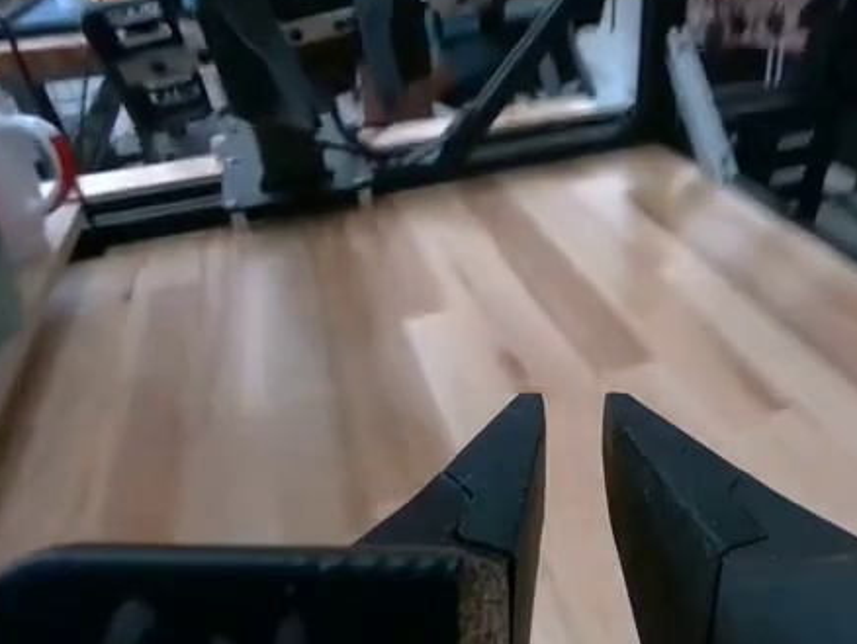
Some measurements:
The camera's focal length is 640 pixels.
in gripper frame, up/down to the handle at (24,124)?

0.033 m up

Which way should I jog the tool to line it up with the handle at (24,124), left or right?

left

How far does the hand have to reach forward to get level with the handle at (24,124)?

about 0.303 m

